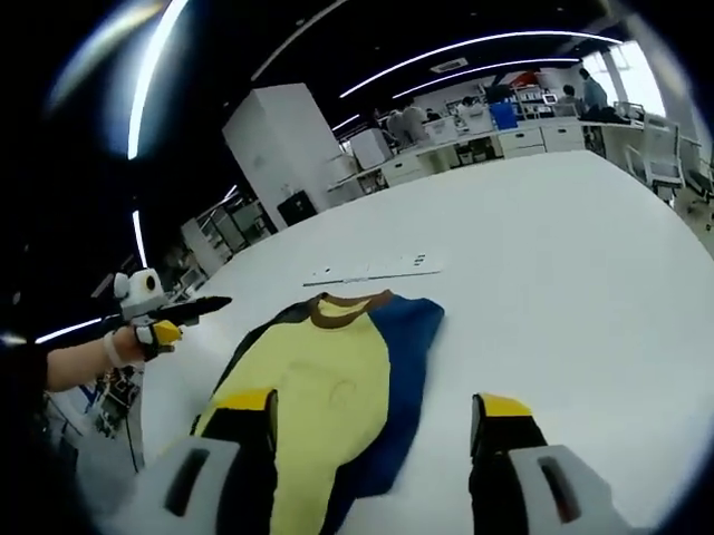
the table near [558, 245] to the spot at [316, 417] dist - 33.1 centimetres
the spot at [451, 324] to the strip near [374, 268] dist - 19.6 centimetres
the spot at [484, 169] to the spot at [237, 243] dist - 623.6 centimetres
